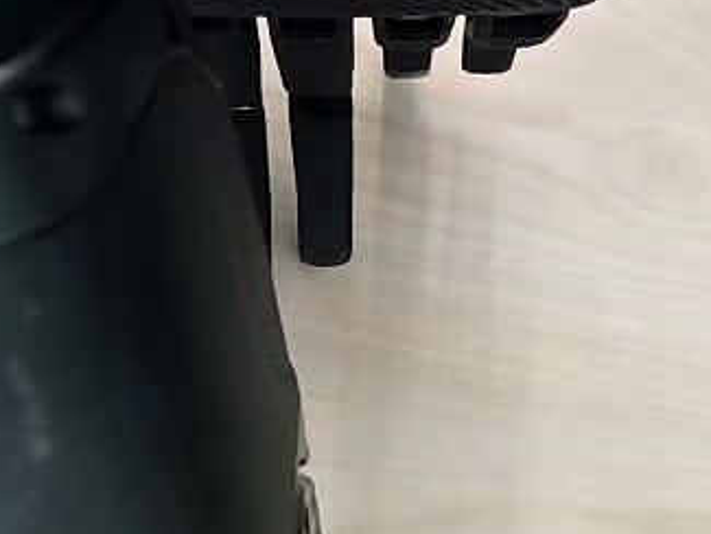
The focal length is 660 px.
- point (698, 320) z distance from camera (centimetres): 26.5
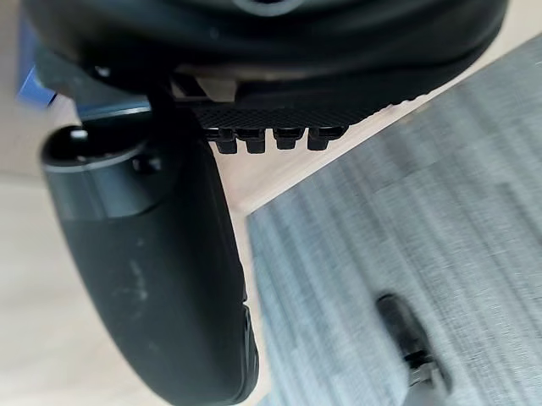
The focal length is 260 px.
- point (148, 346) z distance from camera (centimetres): 6.3
